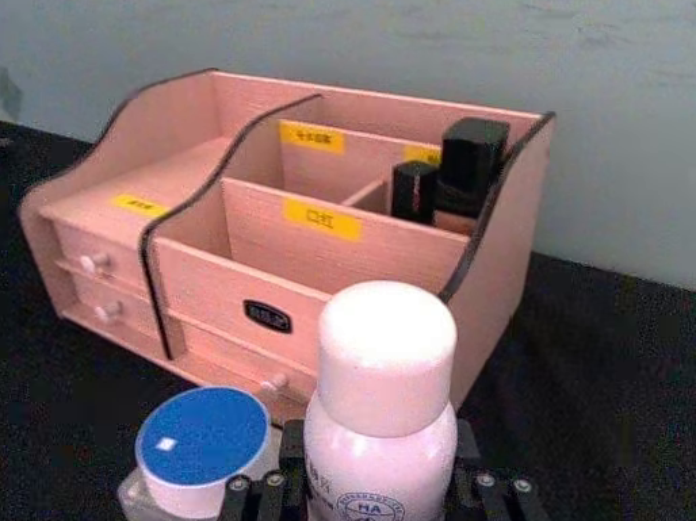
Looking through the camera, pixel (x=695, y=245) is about 39.5 cm away.
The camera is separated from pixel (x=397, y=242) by 27.3 cm.
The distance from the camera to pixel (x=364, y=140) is 32.7 cm.
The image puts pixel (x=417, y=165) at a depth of 28.8 cm.
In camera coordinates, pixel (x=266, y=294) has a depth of 25.8 cm.
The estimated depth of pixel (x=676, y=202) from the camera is 38.9 cm.
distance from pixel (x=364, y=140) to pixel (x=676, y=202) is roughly 24.1 cm
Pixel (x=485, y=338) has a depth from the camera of 31.1 cm.
